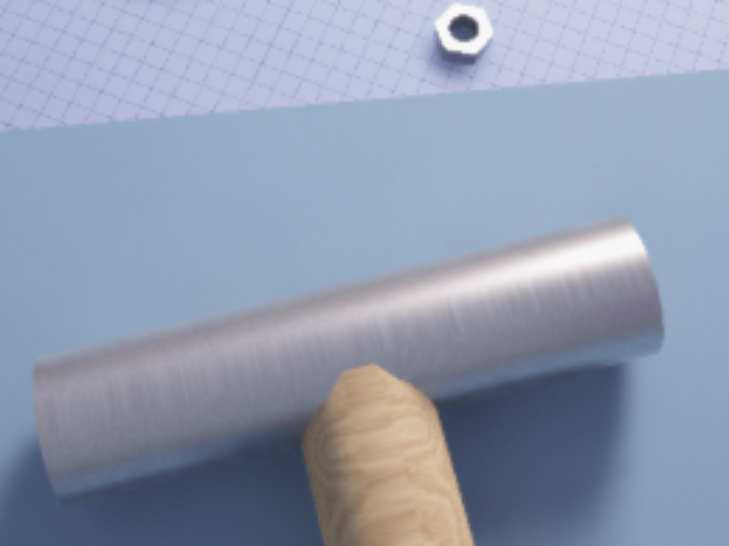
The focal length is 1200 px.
Point (192, 159) lies at a distance from the hammer at pixel (370, 451) of about 3.0 inches.
The nut at pixel (463, 21) is at a depth of 23.4 inches.
The camera is separated from the hammer at pixel (370, 451) by 8.1 inches.
The distance between the lens and point (651, 54) is 23.5 inches.
The estimated distance from the nut at pixel (463, 21) to point (536, 116) is 14.0 inches.
Relative to the camera, point (192, 159) sits at a depth of 9.8 inches.
The camera is separated from point (623, 88) by 10.0 inches.
